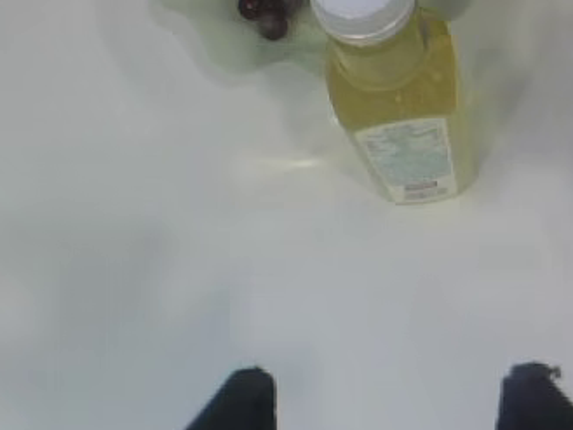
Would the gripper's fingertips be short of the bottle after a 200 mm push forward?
yes

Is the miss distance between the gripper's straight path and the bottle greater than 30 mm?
no

